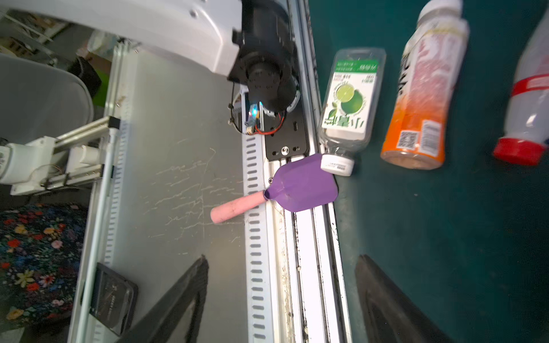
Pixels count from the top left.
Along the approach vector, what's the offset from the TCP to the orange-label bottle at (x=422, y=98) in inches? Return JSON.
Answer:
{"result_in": 6.0}
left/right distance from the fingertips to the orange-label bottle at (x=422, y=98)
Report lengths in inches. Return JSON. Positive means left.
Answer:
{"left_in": -6.4}
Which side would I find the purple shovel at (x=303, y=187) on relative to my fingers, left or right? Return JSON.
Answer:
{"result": "right"}
